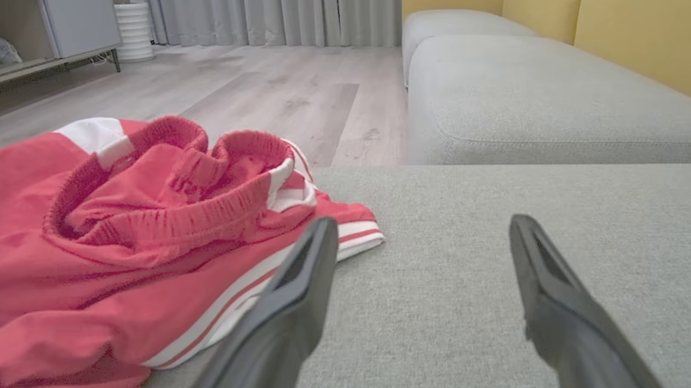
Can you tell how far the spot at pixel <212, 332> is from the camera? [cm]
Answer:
around 23.7 cm
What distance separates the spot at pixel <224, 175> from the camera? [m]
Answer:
around 0.263 m
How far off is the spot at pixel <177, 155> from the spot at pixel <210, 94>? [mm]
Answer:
around 2122 mm
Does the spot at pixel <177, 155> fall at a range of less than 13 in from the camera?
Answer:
yes
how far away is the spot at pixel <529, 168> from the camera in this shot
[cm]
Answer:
around 42.0 cm
